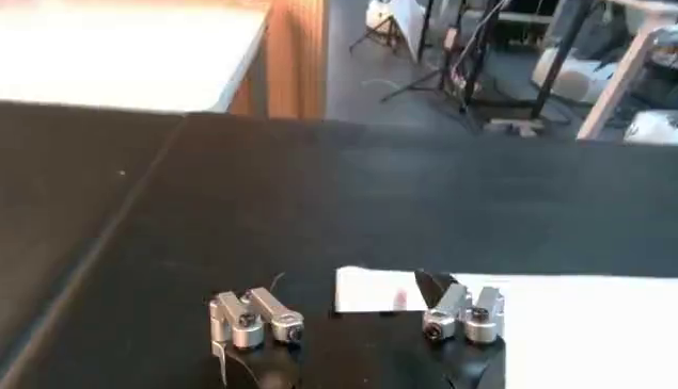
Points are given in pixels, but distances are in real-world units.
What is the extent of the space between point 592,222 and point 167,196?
364mm

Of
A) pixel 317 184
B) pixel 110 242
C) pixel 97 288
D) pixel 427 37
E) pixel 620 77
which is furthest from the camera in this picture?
pixel 427 37

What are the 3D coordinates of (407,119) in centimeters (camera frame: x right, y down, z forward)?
(41.5, -45.2, 214.3)

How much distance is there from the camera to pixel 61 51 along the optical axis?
0.52 m

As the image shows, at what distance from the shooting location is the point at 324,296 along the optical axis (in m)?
0.23

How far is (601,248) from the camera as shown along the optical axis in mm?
278

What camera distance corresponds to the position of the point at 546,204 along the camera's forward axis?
31.9 centimetres

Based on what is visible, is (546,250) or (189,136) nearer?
(546,250)

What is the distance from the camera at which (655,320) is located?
0.750 feet

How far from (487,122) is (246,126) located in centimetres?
206.7

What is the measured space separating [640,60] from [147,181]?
1.84 meters

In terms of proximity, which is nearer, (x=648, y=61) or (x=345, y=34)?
(x=648, y=61)

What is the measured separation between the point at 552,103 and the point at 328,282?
2809mm

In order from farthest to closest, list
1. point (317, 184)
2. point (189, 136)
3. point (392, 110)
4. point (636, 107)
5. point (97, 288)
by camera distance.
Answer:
point (636, 107) → point (392, 110) → point (189, 136) → point (317, 184) → point (97, 288)

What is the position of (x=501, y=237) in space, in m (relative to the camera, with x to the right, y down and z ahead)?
(0.130, 0.034, 0.281)

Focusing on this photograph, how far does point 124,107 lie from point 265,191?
0.749ft

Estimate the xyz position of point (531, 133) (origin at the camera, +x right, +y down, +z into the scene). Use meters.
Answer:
(1.128, -0.357, 2.060)

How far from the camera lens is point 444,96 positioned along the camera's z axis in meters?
2.39

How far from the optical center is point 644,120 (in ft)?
5.98

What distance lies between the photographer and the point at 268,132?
0.38 metres

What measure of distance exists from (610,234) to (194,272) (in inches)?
12.94

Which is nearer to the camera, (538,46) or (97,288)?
(97,288)

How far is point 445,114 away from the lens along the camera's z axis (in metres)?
2.21
